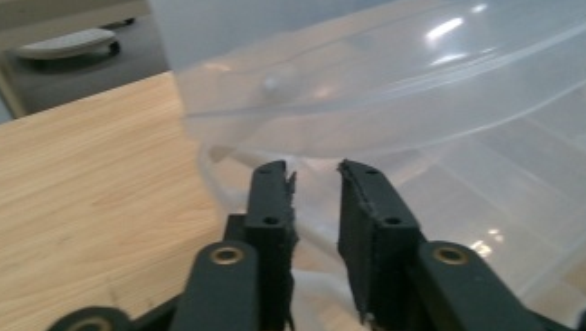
Operator: Report the depth value at pixel (96, 207). (Unit: metres)
Robot: Roughly 0.328 m
Operator: Quick one: pixel (529, 125) or pixel (187, 248), which is farther out from the camera?
Robot: Pixel (529, 125)
Operator: Camera distance of pixel (145, 60), in metres?
Robot: Roughly 1.763 m
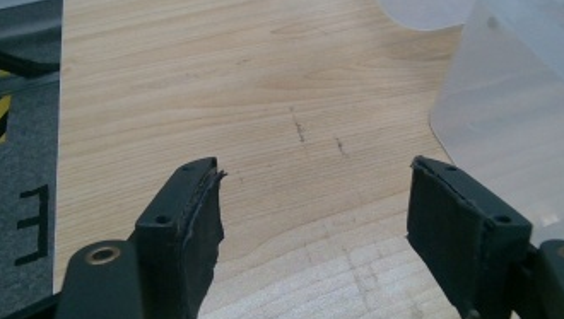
Operator: Report the depth value at pixel (340, 171). (Unit: metres)
Robot: Roughly 0.219 m
Operator: Quick one: pixel (224, 23) or pixel (400, 118), which is farther out from the camera?
Robot: Pixel (224, 23)
Operator: Camera distance of pixel (282, 188), in metres?
Robot: Roughly 0.214 m
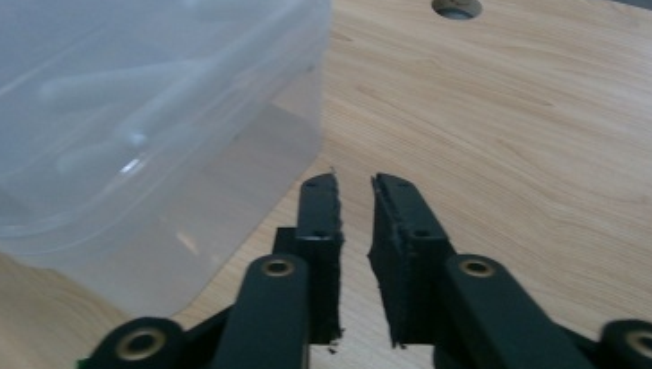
Operator: Report the depth value at pixel (584, 85). (Unit: metres)
Robot: Roughly 0.319 m
Operator: Quick one: pixel (6, 325) or pixel (441, 287), which is farther out from the camera?
Robot: Pixel (6, 325)
Operator: Camera distance of pixel (624, 296), in metres?
Robot: Roughly 0.219 m
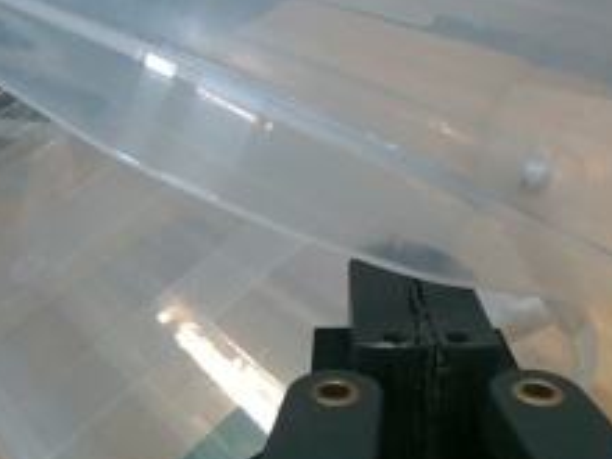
Operator: Report the depth value at pixel (418, 399). (Unit: metres)
Robot: Roughly 0.080 m
Operator: Quick one: pixel (374, 312) or pixel (285, 440), which is farther out from the camera?
Robot: Pixel (374, 312)
Operator: Camera distance of pixel (324, 346), in metres?
Robot: Roughly 0.091 m
